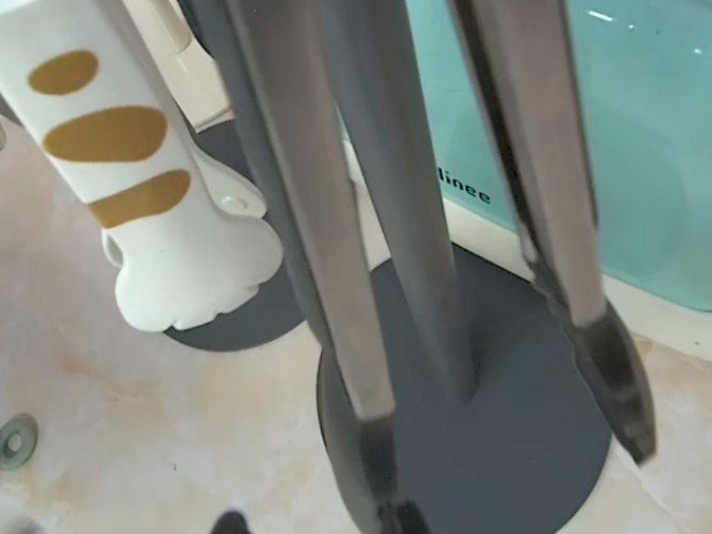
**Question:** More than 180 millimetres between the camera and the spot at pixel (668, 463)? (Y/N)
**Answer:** Y

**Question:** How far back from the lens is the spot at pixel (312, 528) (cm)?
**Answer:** 35.3 centimetres

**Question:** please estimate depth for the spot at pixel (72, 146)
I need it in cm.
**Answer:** 12.2 centimetres

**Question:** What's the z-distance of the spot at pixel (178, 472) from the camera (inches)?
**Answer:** 14.7 inches

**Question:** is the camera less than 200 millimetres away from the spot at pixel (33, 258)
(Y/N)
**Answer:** N

